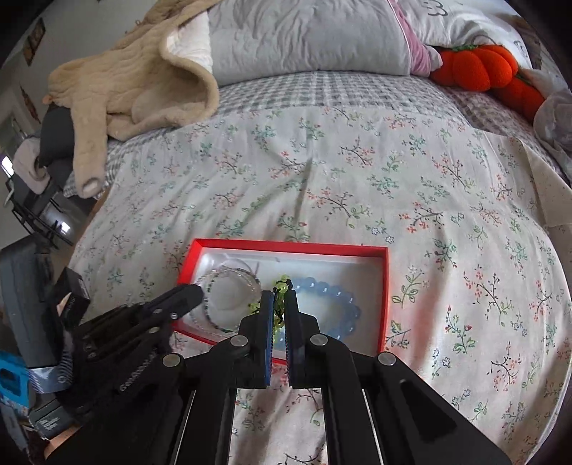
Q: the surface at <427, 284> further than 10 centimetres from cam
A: yes
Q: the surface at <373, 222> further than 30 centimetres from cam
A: no
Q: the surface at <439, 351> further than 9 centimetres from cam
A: yes
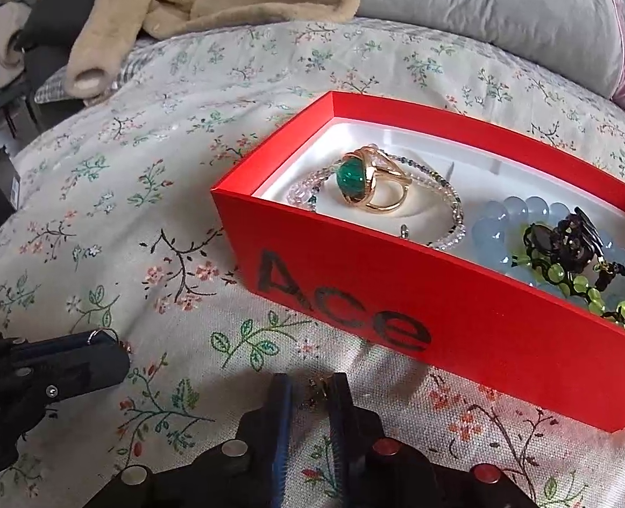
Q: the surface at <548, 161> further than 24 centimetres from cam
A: no
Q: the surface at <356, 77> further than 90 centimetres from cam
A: no
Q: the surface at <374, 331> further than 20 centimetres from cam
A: no
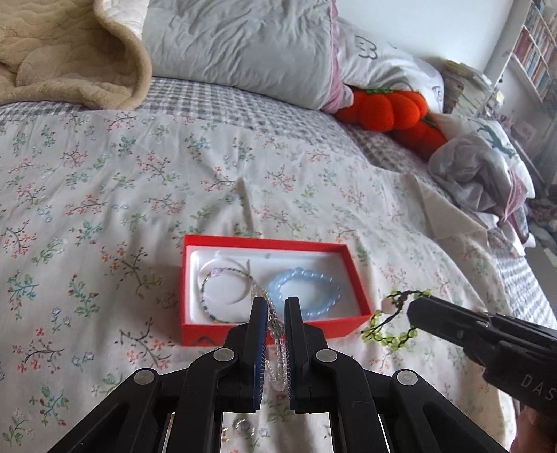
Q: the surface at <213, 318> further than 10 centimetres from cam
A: yes
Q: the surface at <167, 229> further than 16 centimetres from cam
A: yes
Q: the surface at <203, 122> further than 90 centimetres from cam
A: no
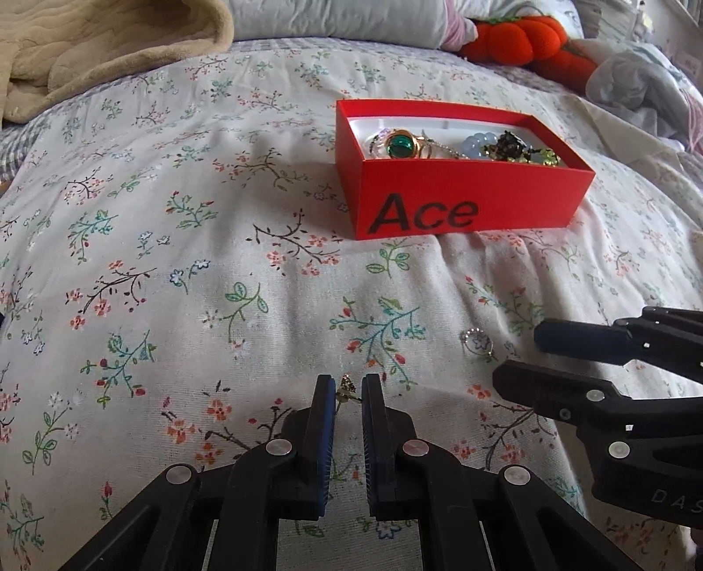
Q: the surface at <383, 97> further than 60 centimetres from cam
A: no
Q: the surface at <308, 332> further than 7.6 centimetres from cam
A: yes
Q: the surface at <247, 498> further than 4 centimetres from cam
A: yes
